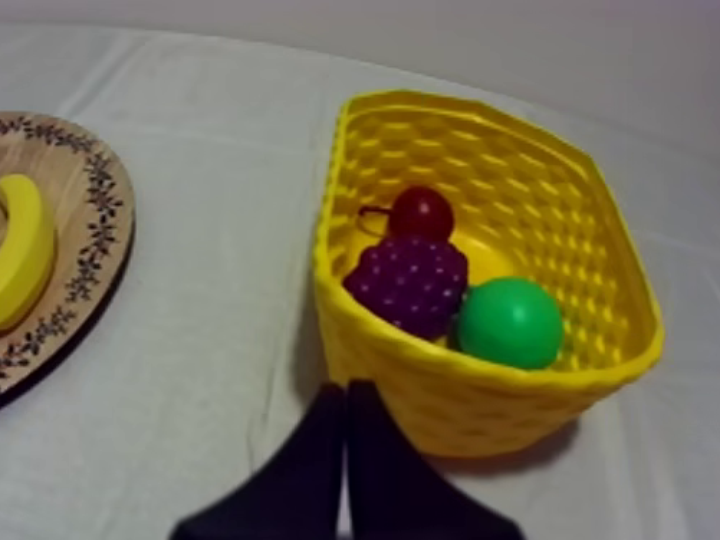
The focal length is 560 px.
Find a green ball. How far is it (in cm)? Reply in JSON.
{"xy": [510, 322], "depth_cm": 30.5}
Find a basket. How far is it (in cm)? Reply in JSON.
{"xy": [503, 394], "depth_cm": 22.1}
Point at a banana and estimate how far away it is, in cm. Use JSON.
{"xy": [6, 262], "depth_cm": 26.8}
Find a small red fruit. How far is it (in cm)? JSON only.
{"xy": [420, 211], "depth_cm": 37.2}
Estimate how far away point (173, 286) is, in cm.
33.2
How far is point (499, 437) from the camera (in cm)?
25.8
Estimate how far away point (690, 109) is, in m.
0.615
